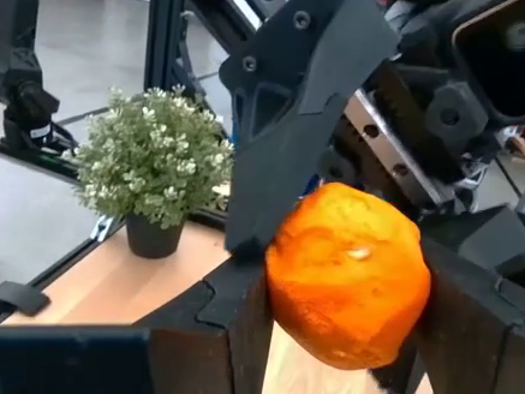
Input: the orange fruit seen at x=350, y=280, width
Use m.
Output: Around 0.03 metres across.
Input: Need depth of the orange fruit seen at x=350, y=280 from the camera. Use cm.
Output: Its depth is about 8 centimetres.
